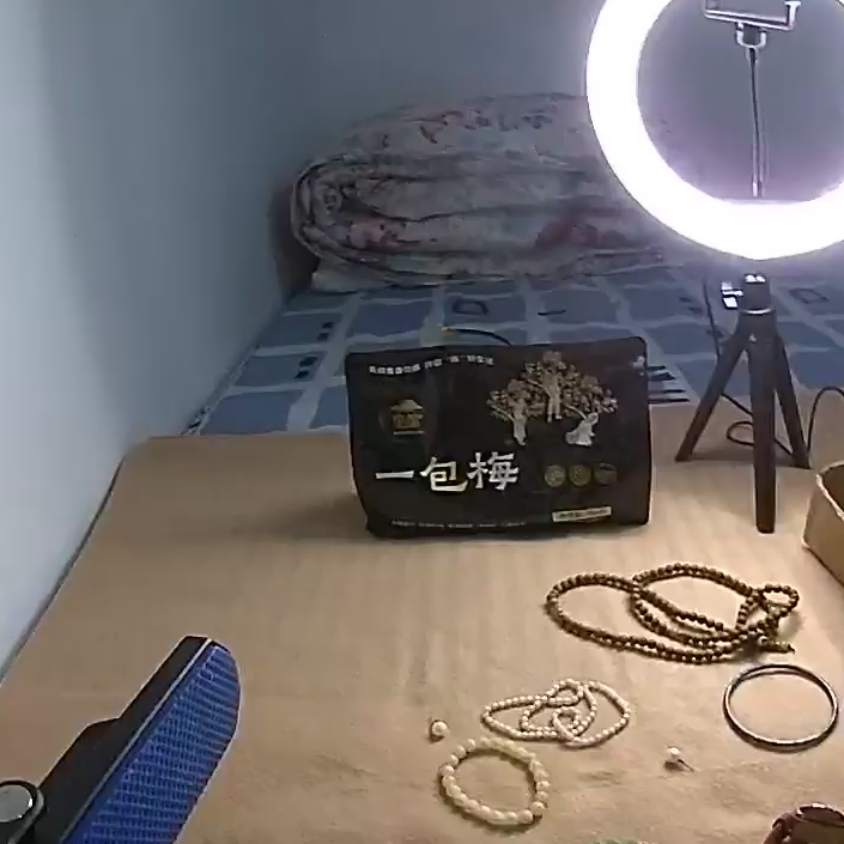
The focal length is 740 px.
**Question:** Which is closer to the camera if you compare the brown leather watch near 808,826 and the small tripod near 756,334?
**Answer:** the brown leather watch

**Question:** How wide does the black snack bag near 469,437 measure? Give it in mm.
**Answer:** 138 millimetres

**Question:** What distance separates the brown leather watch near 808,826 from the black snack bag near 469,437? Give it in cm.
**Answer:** 35.7 centimetres

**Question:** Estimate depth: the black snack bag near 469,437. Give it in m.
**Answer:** 0.549 metres

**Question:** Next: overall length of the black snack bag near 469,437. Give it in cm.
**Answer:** 22.7 centimetres

